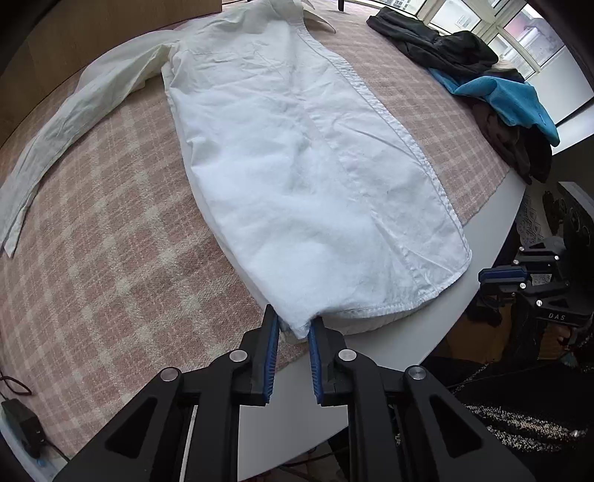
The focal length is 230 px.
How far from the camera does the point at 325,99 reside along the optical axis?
19.2 centimetres

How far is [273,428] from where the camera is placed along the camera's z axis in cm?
13.4

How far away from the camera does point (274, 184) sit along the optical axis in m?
0.142

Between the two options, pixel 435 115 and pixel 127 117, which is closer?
pixel 127 117

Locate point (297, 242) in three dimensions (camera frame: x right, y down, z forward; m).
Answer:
(0.002, -0.004, 0.132)

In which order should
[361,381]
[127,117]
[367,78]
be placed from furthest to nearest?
[367,78] → [127,117] → [361,381]

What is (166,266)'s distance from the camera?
0.460 ft

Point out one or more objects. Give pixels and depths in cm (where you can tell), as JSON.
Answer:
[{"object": "pink plaid cloth", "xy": [111, 259], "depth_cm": 13.2}, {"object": "white long-sleeved shirt", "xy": [297, 167], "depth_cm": 15.3}, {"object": "blue garment", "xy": [508, 100]}, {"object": "black power adapter", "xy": [22, 423]}]

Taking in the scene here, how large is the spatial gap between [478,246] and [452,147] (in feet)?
0.466

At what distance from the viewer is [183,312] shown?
0.453 feet

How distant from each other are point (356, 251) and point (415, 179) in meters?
0.117

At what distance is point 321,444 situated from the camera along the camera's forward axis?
0.454ft

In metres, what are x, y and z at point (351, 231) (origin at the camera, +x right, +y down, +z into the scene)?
(0.037, -0.012, 0.144)

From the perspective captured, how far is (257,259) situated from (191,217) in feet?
0.217

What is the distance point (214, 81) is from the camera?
16.5 centimetres

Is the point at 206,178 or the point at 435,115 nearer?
the point at 206,178

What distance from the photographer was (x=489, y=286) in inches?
6.28

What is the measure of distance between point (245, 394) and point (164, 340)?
0.101 m
